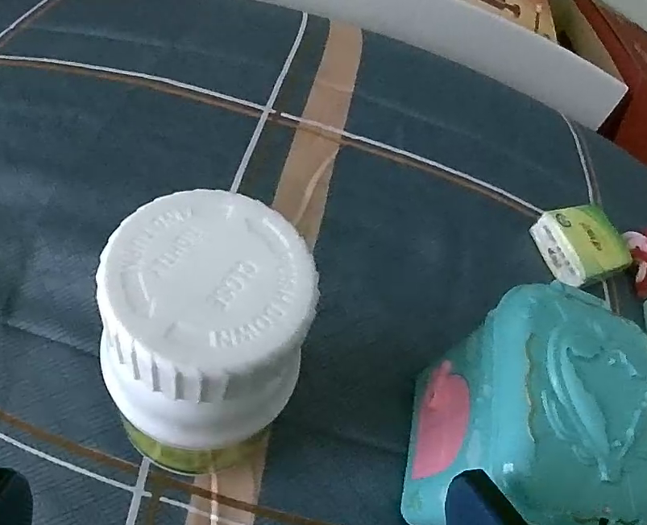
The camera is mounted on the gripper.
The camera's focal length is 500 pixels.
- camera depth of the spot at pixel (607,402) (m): 0.132
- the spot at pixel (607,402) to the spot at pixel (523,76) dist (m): 0.372
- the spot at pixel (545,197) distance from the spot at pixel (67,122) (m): 0.299
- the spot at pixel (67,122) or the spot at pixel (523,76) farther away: spot at pixel (523,76)
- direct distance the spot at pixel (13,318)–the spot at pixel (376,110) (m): 0.242
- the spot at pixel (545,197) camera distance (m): 0.313
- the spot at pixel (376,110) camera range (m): 0.309
